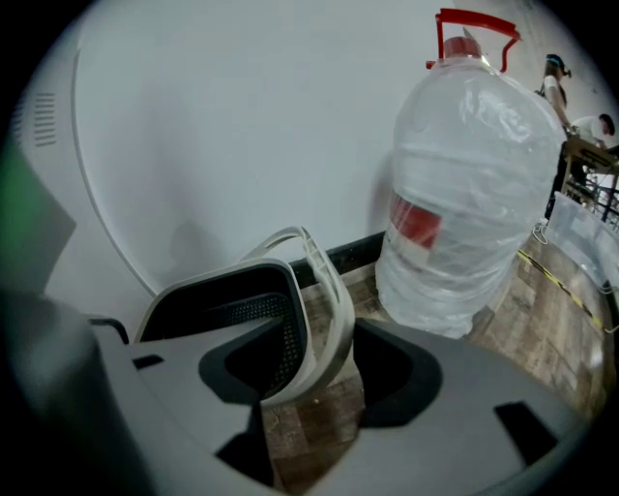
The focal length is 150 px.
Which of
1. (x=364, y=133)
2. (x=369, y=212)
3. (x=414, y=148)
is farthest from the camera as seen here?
(x=369, y=212)

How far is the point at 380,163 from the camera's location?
0.993ft

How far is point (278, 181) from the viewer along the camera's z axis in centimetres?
25.8

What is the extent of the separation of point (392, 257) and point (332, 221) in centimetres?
15.8

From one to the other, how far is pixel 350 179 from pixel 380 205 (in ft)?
0.41

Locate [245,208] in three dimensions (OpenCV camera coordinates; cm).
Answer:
(-12.9, -7.3, 26.3)

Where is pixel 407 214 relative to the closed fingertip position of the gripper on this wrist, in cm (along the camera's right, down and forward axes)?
(15.8, -10.3, 9.7)

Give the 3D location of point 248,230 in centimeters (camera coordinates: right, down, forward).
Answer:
(-13.3, -3.4, 28.6)

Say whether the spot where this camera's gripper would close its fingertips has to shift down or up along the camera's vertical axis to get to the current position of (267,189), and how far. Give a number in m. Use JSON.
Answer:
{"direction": "up", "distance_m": 0.161}

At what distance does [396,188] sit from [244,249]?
32.8 cm

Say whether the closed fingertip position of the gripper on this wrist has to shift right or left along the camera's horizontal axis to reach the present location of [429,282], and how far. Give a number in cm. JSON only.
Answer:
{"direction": "right", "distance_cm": 20.5}

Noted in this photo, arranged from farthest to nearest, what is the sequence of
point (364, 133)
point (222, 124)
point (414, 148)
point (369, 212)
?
point (369, 212), point (364, 133), point (222, 124), point (414, 148)

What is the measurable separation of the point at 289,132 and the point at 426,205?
251mm

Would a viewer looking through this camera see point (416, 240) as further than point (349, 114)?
No

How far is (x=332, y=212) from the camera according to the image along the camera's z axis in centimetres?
33.3

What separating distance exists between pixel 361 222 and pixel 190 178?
39.3cm

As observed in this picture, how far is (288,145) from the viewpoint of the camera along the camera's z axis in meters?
0.23

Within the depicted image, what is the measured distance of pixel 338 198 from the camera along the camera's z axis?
318 mm

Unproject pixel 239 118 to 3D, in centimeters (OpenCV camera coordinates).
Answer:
(-12.0, -21.0, 17.9)

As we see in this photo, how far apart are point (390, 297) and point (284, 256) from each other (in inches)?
10.13

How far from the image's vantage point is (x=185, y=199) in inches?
8.29

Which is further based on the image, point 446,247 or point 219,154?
point 219,154

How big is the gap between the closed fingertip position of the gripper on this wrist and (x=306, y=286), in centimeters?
31.9

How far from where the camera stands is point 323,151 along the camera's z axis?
0.835 feet

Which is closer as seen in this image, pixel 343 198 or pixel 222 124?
pixel 222 124

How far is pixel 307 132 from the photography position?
226 mm

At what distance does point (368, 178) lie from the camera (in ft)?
1.04
